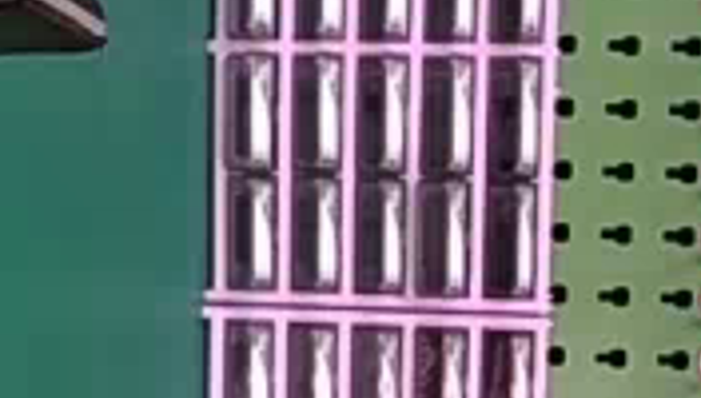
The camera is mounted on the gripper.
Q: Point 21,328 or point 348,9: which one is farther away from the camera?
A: Point 348,9
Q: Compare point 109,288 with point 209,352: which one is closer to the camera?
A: Point 109,288
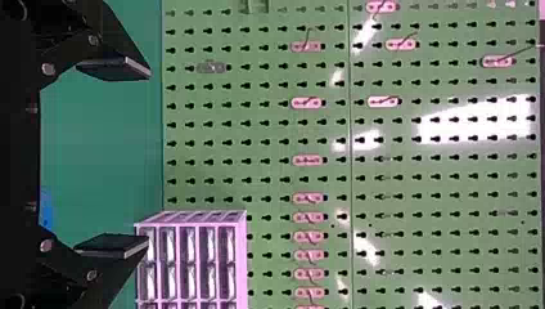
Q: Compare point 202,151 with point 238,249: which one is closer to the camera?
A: Point 238,249
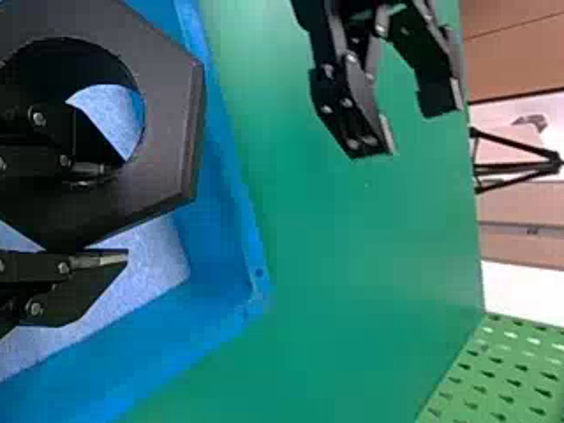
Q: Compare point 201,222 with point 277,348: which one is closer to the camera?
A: Point 201,222
